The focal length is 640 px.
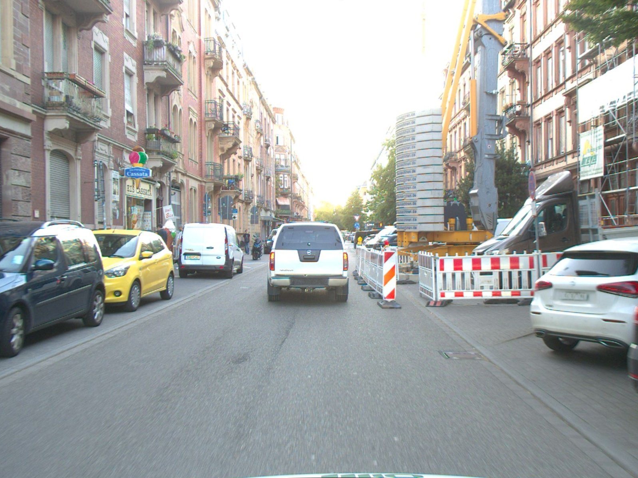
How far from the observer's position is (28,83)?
53.2ft

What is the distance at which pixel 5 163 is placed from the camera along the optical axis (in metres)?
15.3

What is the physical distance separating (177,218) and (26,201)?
1672 centimetres

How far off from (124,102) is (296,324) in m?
15.8

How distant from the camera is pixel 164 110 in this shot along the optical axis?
97.2 feet

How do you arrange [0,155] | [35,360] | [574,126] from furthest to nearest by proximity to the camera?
1. [574,126]
2. [0,155]
3. [35,360]

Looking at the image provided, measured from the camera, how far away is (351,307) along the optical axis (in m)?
13.8

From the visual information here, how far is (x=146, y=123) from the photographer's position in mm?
26897

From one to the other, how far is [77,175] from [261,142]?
51.4 m

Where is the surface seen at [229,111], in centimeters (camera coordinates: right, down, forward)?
(-669, -916, 4870)

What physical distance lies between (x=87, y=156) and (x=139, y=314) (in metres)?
9.77

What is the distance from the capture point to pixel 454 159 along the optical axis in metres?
63.1

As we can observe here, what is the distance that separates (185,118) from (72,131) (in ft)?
49.5

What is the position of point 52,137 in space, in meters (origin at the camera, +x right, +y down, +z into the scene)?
(-7.26, -2.65, 17.80)

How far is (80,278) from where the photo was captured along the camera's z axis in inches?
386

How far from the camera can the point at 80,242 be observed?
1000 cm

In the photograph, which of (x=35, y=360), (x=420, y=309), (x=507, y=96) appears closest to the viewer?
(x=35, y=360)

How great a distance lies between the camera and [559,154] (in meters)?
34.8

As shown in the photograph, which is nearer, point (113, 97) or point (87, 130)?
point (87, 130)

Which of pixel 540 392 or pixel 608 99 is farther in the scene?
pixel 608 99

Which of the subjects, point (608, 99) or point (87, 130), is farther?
point (608, 99)

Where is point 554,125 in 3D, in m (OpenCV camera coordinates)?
(13.03, -5.97, 35.15)

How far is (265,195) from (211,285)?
174ft
